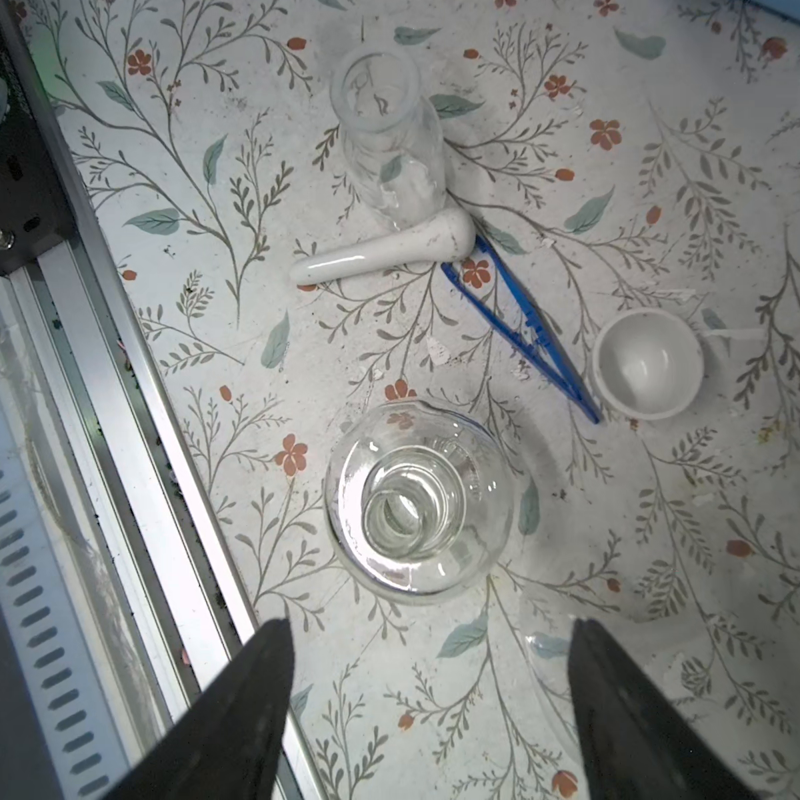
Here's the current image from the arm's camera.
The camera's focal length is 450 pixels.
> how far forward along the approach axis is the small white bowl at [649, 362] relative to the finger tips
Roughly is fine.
12 centimeters
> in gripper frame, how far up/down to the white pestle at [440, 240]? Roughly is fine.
5 centimeters up
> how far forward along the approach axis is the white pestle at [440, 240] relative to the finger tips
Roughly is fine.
16 centimeters
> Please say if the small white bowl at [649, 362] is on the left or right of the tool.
right
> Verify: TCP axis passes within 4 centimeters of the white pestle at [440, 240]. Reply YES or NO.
NO
